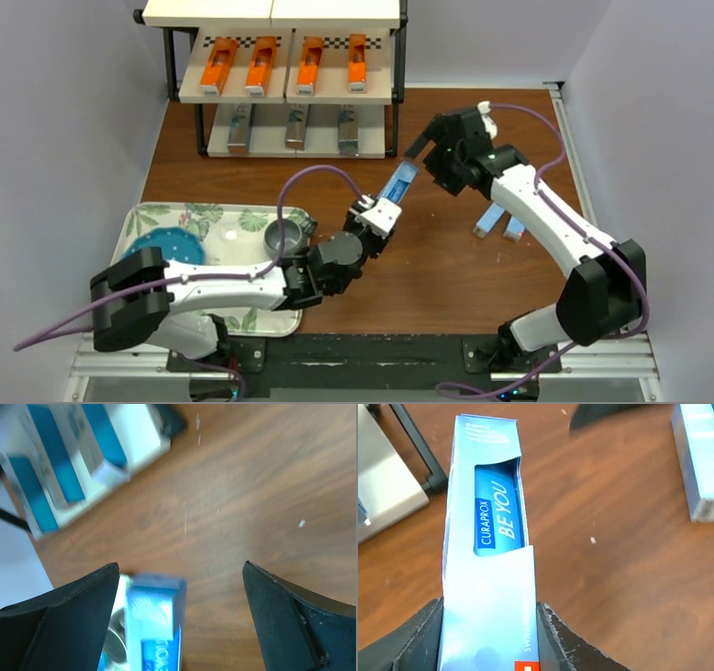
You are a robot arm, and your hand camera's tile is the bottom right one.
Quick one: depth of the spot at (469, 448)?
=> 7.6 inches
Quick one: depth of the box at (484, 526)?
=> 6.6 inches
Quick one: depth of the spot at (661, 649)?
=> 11.9 inches
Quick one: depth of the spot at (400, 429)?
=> 20.3 inches
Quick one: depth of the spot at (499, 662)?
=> 4.9 inches
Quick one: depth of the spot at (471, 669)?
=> 4.8 inches
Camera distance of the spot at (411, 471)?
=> 18.1 inches
